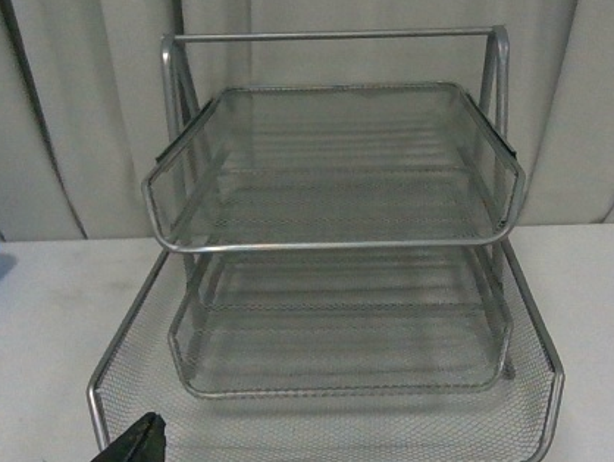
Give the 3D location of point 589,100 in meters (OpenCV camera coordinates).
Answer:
(0.319, -0.146, 0.657)

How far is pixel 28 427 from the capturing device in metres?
0.477

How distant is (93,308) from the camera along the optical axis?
2.080 feet

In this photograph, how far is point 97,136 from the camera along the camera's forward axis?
0.700 m

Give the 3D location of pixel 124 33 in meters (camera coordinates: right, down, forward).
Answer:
(-0.189, -0.204, 0.635)

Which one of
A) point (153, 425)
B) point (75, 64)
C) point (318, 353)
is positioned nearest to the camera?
point (153, 425)

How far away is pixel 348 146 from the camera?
27.85 inches

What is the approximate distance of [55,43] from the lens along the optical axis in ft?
2.135

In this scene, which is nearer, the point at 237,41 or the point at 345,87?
the point at 237,41

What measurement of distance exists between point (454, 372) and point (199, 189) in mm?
268

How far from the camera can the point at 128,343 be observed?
0.366 meters

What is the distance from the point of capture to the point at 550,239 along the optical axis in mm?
718

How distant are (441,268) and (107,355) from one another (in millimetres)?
425

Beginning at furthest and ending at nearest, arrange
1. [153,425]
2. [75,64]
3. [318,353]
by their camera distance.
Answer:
[75,64]
[318,353]
[153,425]

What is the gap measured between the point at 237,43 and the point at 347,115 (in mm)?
167

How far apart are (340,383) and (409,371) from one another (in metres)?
0.063

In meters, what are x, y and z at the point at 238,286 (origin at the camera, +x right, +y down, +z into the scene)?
(-0.074, 0.061, 0.641)

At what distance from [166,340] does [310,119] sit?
35.9 centimetres

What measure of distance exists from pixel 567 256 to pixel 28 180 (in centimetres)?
64.5

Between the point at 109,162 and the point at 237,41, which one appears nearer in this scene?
the point at 237,41

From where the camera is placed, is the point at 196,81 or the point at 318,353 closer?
the point at 318,353

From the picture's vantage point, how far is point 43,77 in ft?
2.146

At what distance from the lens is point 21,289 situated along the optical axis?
0.678 meters
